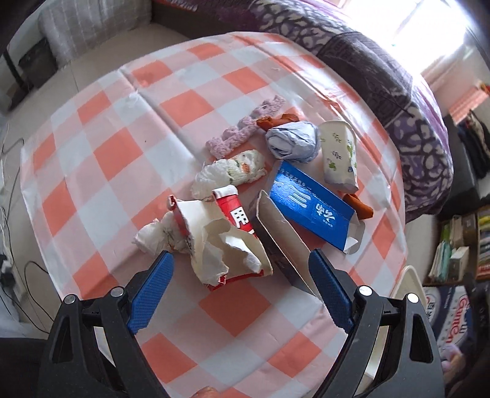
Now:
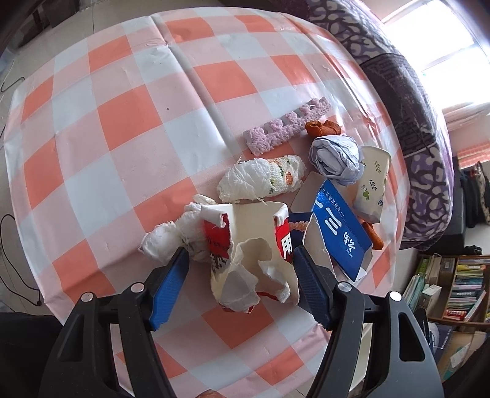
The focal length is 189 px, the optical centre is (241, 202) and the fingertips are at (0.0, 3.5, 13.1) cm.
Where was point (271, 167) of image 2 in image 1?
[227, 162]
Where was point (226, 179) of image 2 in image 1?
[195, 181]
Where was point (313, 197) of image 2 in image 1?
[273, 179]
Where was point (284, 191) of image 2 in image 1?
[245, 179]
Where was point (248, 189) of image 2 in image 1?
[212, 183]
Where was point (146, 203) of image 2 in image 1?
[140, 214]
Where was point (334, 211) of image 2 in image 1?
[299, 187]
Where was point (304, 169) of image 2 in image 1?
[262, 158]
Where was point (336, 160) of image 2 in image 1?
[285, 142]
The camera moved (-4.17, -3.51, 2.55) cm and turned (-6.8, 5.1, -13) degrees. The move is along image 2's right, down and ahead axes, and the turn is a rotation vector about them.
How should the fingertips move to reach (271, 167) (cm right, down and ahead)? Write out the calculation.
Match in image 1: (227, 162)
Lens distortion: small
Corrected for the turn = (227, 162) rotated by (6.8, -5.1, 13) degrees = (222, 133)
Parallax in x = 222 - 271 = -49 px
Pixels from centre = 222 - 241 = -19 px
Depth = (focal length * move right - pixels from centre * move ahead) / parallax = (189 * (-4.17) - (-19) * 2.55) / (-49) = (-788.13 - (-48.45)) / (-49) = -739.68 / (-49) = 15.1 cm
Right of the camera = (x - centre x) * depth / focal length = (271 - 241) * 15.1 / 189 = 2.4 cm
Down from the camera = (y - centre y) * depth / focal length = (167 - 202) * 15.1 / 189 = -2.8 cm
From the fingertips = (right, down, depth) - fingertips = (2.4, -2.8, 15.1) - (0.0, 3.5, 13.1) = (2.4, -6.3, 2.0) cm
Between the fingers? no
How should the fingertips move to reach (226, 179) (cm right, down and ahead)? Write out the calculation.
Match in image 1: (195, 181)
Lens distortion: small
Corrected for the turn = (195, 181) rotated by (6.8, -5.1, 13) degrees = (184, 145)
Parallax in x = 184 - 226 = -42 px
Pixels from centre = 184 - 241 = -57 px
Depth = (focal length * move right - pixels from centre * move ahead) / parallax = (189 * (-4.17) - (-57) * 2.55) / (-42) = (-788.13 - (-145.35)) / (-42) = -642.78 / (-42) = 15.3 cm
Right of the camera = (x - centre x) * depth / focal length = (226 - 241) * 15.3 / 189 = -1.2 cm
Down from the camera = (y - centre y) * depth / focal length = (179 - 202) * 15.3 / 189 = -1.9 cm
From the fingertips = (right, down, depth) - fingertips = (-1.2, -1.9, 15.3) - (0.0, 3.5, 13.1) = (-1.2, -5.4, 2.2) cm
Between the fingers? no
